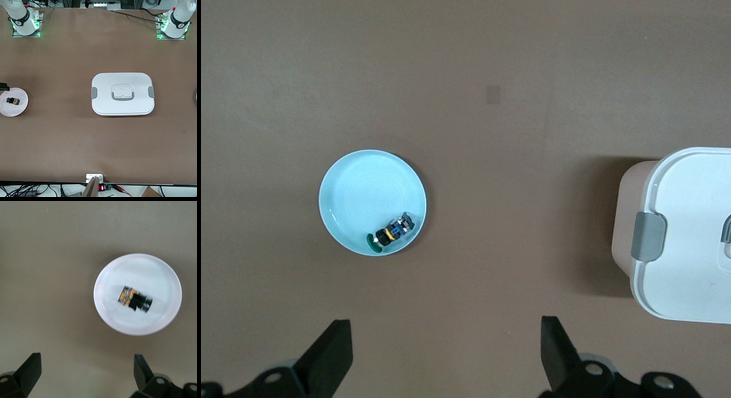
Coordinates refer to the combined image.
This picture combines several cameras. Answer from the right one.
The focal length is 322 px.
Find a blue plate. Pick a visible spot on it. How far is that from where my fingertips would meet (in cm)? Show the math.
Where the fingertips would meet: at (448, 323), depth: about 16.4 cm
Blue plate: at (363, 191), depth: about 56.2 cm
Forward = object depth - fingertip depth = 56.2 - 16.4 = 39.8 cm
Right of the fingertips: about -17.5 cm
Down from the fingertips: about -8.2 cm
Total distance = sqrt(forward^2 + right^2 + down^2) = sqrt(39.8^2 + (-17.5)^2 + (-8.2)^2) = 44.2 cm
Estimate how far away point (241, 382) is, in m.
0.632
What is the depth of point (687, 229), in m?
0.415
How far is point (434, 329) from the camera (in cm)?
60.9
